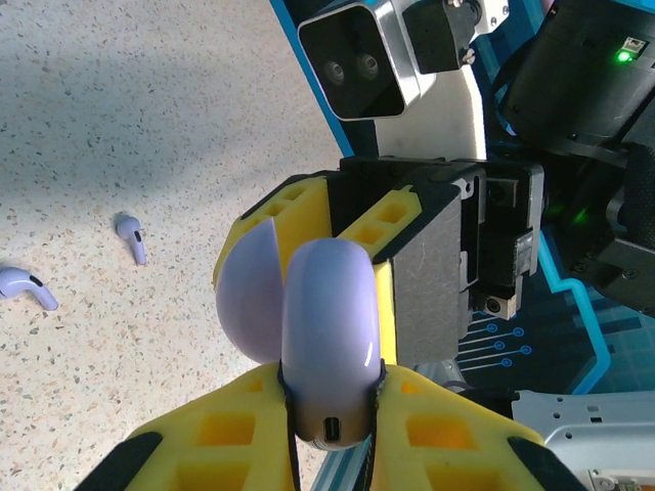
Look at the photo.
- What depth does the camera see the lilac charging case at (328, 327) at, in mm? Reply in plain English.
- The camera is separated from the lilac charging case at (328, 327) by 75 mm.
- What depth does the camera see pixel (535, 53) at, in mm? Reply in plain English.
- The camera is separated from pixel (535, 53) by 177 mm.
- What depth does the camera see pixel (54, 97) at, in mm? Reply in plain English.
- The camera is separated from pixel (54, 97) by 257 mm.
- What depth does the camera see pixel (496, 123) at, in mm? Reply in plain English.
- The camera is separated from pixel (496, 123) by 206 mm.
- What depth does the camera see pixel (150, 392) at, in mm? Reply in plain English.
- The camera is separated from pixel (150, 392) by 249 mm.
